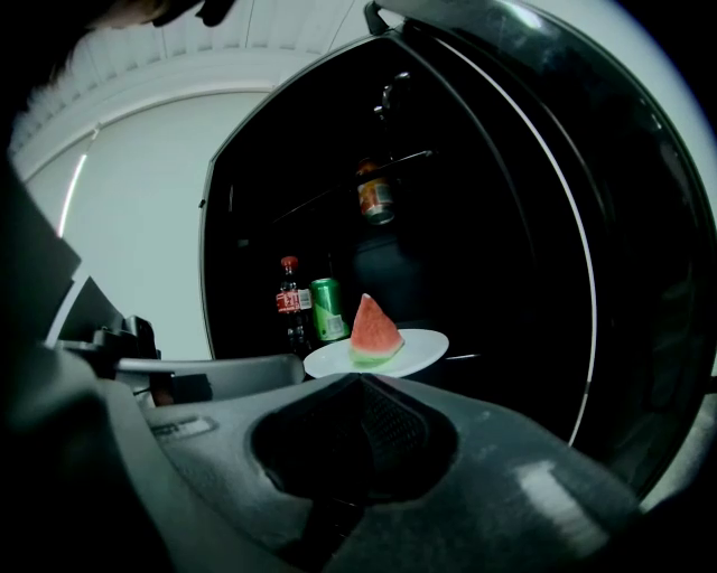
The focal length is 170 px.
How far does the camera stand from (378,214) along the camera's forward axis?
0.266 m

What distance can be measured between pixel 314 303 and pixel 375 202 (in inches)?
7.92

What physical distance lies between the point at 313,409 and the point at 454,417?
0.059 meters

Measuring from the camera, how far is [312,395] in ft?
0.233

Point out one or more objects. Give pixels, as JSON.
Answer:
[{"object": "open fridge door", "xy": [582, 223]}, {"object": "plate", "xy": [424, 345]}]

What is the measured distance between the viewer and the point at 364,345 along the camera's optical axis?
0.175m

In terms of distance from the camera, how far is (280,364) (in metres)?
0.099

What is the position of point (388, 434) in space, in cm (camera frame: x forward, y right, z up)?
(7.5, 1.6, -8.1)

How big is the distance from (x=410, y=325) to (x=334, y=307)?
0.183m

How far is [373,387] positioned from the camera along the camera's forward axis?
3.53 inches

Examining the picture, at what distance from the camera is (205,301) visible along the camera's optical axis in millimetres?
183

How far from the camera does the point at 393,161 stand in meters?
0.152

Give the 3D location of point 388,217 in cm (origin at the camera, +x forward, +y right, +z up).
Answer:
(27.8, 4.9, 12.0)

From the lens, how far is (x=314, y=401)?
69 mm

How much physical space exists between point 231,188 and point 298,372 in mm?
310
